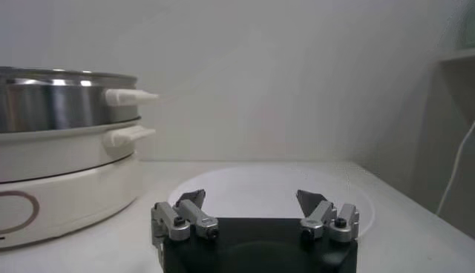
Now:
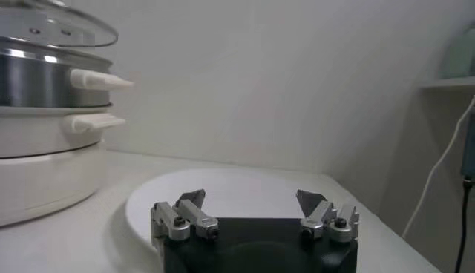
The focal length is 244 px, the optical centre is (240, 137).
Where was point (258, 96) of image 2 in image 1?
[274, 92]
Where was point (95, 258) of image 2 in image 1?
[146, 256]
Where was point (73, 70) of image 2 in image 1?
[107, 91]
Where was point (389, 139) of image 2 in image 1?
[412, 119]
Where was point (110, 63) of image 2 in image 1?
[136, 79]
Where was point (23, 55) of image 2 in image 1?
[63, 83]
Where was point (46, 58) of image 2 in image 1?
[82, 83]
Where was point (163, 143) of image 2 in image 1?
[188, 148]
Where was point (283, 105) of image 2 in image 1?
[299, 98]
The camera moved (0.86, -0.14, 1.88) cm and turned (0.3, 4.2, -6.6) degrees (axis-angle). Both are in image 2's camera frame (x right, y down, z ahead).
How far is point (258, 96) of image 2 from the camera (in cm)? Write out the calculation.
Match in image 1: (274, 92)
Lens distortion: small
Without the rotation = (274, 92) rotated by (-0.3, -4.2, 6.6) degrees = (261, 97)
Disparity in x = 261 - 258 = 3 px, too small to triangulate
Estimated depth ≈ 63.8 cm
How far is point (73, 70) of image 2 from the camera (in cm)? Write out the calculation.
Match in image 1: (107, 91)
Lens distortion: small
Without the rotation = (107, 91) rotated by (-0.3, -4.2, 6.6) degrees = (89, 74)
Disparity in x = 89 - 73 = 16 px
Pixels from centre = 89 - 240 = -151 px
Depth = (focal length × move right - pixels from centre × move ahead) / disparity = (244 × 0.86 - (-151) × 1.88) / 16 = (209.84 - (-283.88)) / 16 = 493.72 / 16 = 30.9 cm
